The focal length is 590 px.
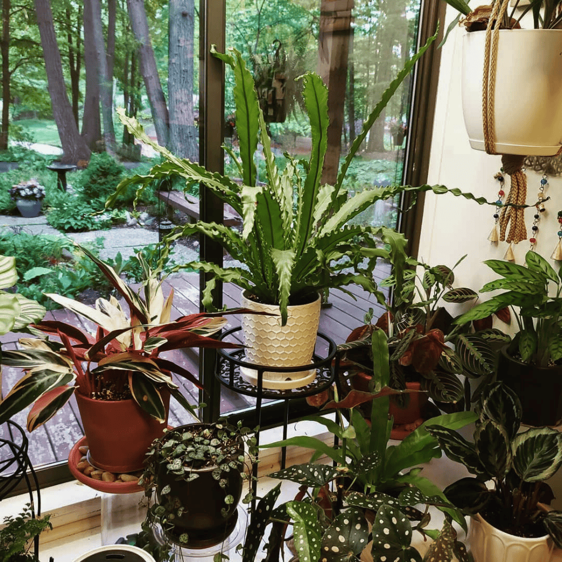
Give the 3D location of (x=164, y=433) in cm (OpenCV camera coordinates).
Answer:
(-27, 35, 136)

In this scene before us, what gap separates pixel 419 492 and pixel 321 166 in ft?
2.67

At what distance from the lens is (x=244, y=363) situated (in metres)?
1.44

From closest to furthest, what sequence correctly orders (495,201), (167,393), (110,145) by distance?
1. (167,393)
2. (110,145)
3. (495,201)

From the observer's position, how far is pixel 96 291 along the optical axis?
5.48 ft

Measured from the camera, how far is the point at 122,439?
130 cm

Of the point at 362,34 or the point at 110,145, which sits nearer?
the point at 110,145

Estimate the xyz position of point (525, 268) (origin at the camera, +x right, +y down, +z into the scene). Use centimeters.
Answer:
(65, -3, 157)

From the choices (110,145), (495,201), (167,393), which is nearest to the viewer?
(167,393)

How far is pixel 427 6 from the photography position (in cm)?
202

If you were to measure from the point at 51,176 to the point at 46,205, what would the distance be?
0.08 metres

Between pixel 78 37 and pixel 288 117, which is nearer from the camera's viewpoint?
pixel 78 37

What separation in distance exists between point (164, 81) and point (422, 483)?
50.4 inches

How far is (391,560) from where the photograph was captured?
3.86ft

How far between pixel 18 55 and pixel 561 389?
5.26ft

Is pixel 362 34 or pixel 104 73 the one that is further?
pixel 362 34

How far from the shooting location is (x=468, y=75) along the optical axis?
1.44 m

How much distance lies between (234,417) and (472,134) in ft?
3.79

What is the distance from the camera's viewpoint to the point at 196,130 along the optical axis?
171 centimetres

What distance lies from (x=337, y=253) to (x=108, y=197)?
600 millimetres

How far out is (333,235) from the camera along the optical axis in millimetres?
1430

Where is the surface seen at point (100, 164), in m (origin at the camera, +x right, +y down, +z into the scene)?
(-0.49, -0.31, 1.60)

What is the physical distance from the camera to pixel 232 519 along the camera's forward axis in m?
1.35
